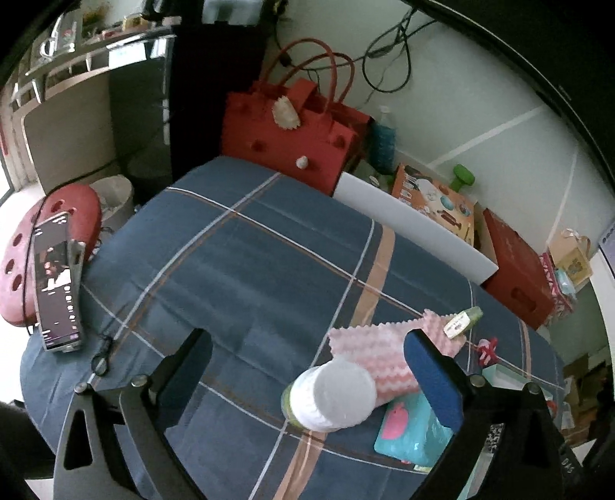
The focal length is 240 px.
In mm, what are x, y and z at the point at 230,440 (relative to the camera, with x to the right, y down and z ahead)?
(-73, 168, 171)

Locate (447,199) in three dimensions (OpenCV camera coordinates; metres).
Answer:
(0.346, -0.159, 0.489)

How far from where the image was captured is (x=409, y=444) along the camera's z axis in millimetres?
145

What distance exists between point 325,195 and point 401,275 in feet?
0.659

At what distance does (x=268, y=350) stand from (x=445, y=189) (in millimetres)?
553

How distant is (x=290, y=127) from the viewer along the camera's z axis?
40.8 cm

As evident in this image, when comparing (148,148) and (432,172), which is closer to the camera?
(148,148)

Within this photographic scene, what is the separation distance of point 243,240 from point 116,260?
0.181 m

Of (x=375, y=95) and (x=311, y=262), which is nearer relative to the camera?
(x=311, y=262)

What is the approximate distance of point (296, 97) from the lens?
1.215 ft

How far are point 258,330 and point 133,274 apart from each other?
170mm

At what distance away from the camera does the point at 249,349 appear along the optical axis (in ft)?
0.761

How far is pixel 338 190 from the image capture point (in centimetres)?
45.3

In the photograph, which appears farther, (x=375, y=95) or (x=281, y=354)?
(x=375, y=95)

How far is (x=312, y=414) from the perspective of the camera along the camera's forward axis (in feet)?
0.446

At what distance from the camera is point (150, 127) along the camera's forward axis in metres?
0.394

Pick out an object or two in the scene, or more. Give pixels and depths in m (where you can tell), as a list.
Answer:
- phone (58, 284)
- teal pack (411, 430): 0.154 m
- red stool (23, 250)
- pink wavy cloth (368, 342): 0.263 m
- red bag (285, 134): 0.423 m
- white-capped bottle (334, 395): 0.137 m

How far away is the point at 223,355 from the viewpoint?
221 mm
